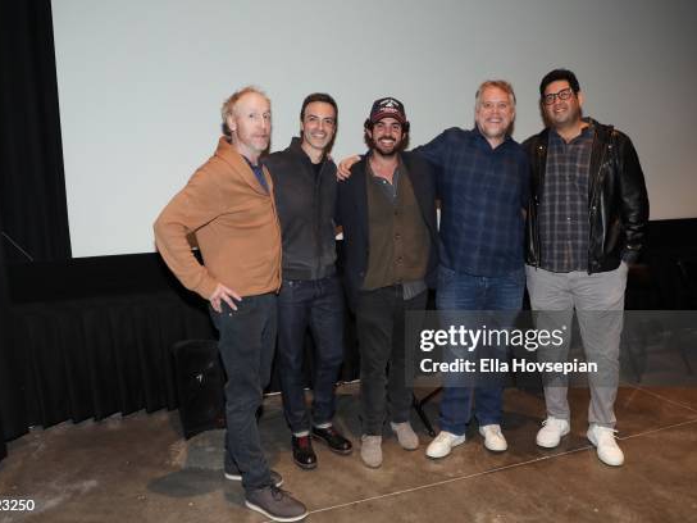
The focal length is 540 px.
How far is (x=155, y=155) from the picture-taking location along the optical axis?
3.21 m

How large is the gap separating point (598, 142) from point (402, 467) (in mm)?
1827

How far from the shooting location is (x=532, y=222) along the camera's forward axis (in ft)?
8.96

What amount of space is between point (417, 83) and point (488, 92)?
1243mm

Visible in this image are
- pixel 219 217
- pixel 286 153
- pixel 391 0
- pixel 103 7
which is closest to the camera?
pixel 219 217

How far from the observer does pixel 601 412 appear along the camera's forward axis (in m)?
2.81

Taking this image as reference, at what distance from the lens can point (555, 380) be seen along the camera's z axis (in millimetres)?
2893

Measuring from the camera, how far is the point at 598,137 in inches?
103

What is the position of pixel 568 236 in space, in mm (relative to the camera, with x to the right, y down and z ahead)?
(1056, -120, 2646)

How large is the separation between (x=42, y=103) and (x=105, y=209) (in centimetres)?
66

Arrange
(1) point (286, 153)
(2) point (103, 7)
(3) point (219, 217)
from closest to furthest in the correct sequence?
1. (3) point (219, 217)
2. (1) point (286, 153)
3. (2) point (103, 7)

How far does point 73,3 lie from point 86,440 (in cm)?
244

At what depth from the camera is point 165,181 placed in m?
3.26

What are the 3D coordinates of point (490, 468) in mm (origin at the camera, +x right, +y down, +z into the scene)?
(691, 1012, 2677)

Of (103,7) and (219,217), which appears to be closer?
(219,217)

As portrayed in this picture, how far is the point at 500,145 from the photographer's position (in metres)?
2.61

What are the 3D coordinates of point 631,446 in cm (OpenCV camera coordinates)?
(147, 96, 287)

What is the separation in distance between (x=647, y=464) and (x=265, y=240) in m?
2.15

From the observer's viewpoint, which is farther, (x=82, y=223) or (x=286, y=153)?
(x=82, y=223)

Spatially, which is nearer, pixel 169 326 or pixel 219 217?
pixel 219 217

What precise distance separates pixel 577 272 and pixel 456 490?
3.87 feet

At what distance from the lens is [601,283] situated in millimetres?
2650

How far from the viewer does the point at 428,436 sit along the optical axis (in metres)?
3.02
